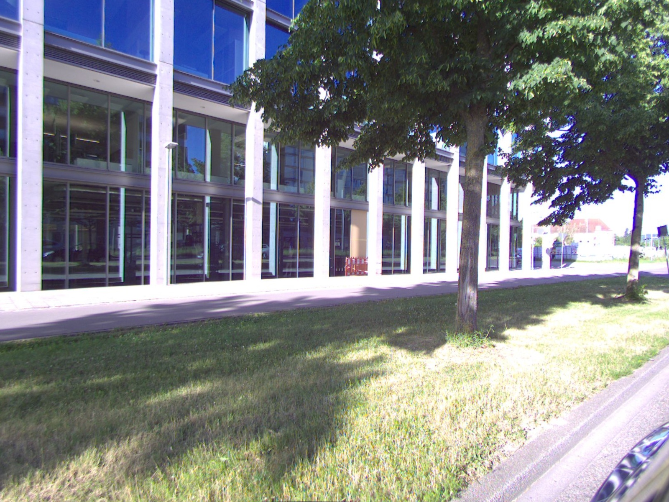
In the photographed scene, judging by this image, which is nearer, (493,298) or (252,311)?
(252,311)

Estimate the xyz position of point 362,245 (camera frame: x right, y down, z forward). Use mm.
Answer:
(1554, -292, 23552)

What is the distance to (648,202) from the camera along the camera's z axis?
44.3 ft

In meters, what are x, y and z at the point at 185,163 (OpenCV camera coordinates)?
(-14.25, -8.01, 38.63)

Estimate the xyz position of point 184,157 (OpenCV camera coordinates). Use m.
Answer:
(-15.01, -8.94, 40.54)

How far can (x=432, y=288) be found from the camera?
52.0 ft

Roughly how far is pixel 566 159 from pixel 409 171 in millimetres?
15247

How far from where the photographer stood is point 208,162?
1874cm

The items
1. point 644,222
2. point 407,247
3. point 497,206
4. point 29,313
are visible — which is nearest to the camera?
point 29,313

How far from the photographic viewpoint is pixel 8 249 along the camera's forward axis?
44.2ft

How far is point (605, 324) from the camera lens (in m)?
8.14

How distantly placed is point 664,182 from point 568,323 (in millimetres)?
8549

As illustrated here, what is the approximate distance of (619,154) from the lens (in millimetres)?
12405

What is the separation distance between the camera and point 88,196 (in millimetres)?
23314

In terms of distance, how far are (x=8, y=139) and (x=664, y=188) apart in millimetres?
20100

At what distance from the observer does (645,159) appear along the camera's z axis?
529 inches

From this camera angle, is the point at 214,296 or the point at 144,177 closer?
the point at 214,296

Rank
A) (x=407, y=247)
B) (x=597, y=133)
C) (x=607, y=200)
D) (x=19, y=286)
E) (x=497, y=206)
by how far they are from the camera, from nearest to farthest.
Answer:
(x=19, y=286)
(x=597, y=133)
(x=607, y=200)
(x=407, y=247)
(x=497, y=206)

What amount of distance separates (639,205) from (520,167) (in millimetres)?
3607

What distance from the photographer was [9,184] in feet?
44.0

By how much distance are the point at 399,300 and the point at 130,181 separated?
10.3 meters

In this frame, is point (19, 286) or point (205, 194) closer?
point (19, 286)

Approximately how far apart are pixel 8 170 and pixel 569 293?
18393 mm
